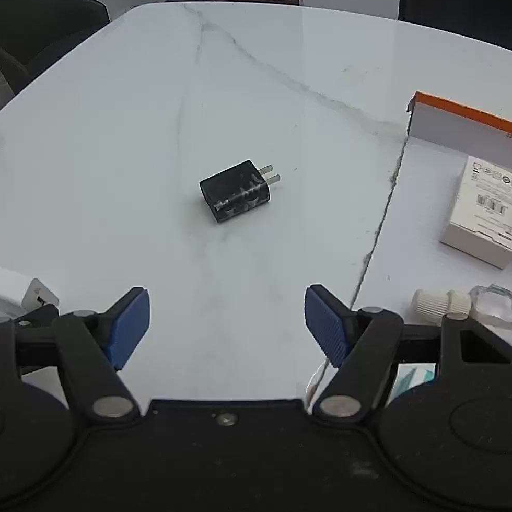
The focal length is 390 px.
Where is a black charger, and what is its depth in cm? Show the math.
Pixel: (236, 190)
Endpoints: (232, 166), (251, 209)
Size in pixels = √((251 − 232)² + (209 − 166)²) = 47 px
Real size ≈ 3.7 cm
Depth = focal length × real size ÷ size in pixels = 390 × 3.7 ÷ 47 = 30.7 cm
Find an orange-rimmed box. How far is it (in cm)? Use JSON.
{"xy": [507, 132], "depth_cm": 26.2}
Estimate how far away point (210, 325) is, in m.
0.24
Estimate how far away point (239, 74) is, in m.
0.42
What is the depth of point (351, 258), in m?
0.26
